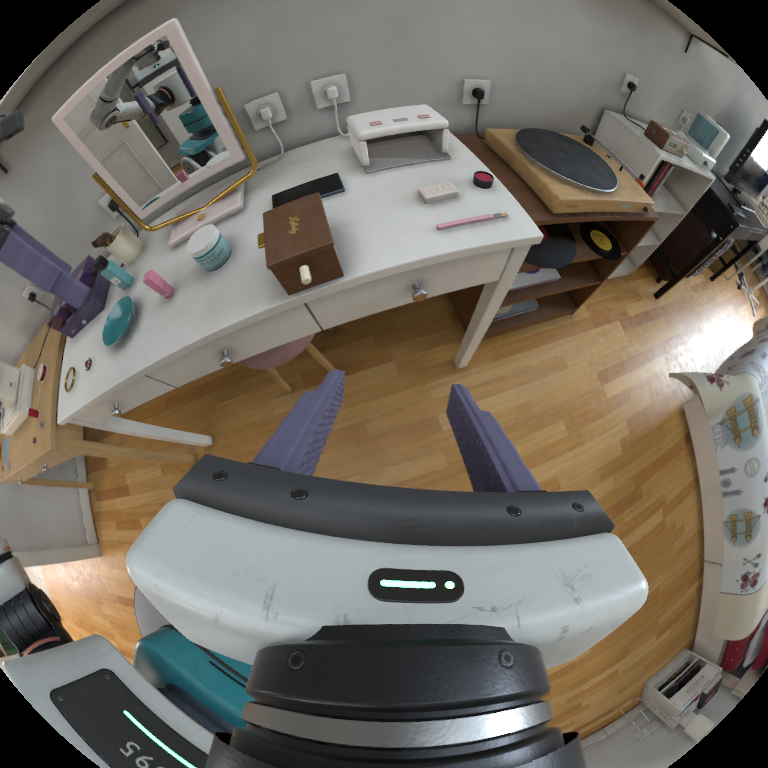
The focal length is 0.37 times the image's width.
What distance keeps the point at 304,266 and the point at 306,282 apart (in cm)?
2.2

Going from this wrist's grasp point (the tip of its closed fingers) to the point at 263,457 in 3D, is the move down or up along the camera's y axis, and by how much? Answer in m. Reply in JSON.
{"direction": "down", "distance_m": 0.021}

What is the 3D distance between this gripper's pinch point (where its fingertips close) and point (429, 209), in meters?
0.388

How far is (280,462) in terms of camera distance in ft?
0.313

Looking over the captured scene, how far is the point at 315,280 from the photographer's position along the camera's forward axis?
0.394 metres

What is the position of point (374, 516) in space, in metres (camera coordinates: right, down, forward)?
(-0.002, 0.032, 0.065)

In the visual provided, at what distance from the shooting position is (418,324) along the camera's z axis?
1.202 metres

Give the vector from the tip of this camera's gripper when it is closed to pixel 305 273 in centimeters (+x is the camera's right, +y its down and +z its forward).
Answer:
(-10.7, -14.4, 12.4)

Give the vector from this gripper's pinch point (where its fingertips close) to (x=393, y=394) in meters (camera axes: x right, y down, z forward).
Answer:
(0.028, 0.035, 0.926)

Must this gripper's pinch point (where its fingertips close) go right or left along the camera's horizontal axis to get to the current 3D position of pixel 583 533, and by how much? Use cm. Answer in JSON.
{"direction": "right", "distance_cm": 4.7}

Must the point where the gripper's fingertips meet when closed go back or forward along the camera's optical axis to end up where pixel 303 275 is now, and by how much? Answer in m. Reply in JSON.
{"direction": "forward", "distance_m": 0.124}

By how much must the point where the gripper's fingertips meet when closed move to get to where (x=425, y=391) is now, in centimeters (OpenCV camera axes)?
(15.4, 2.3, 91.8)

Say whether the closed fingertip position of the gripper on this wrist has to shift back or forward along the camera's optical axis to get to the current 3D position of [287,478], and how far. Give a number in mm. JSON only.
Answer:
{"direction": "back", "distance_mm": 134}

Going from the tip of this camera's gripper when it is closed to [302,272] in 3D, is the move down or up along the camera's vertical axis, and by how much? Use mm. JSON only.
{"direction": "up", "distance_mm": 146}

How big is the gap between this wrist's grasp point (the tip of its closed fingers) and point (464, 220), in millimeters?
363

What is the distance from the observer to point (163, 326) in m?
0.426

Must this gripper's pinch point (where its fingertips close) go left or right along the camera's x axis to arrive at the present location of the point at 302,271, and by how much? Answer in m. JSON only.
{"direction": "left", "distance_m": 0.112}

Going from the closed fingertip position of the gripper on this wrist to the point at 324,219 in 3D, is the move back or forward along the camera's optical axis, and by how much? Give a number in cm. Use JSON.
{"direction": "forward", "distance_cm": 13.4}
